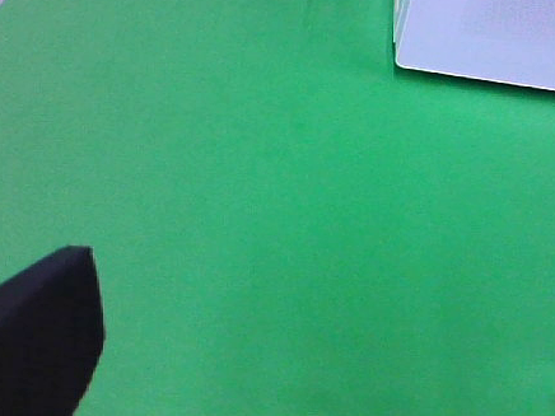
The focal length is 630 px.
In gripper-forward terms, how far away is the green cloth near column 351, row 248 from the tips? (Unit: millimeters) About 261mm, forward only.
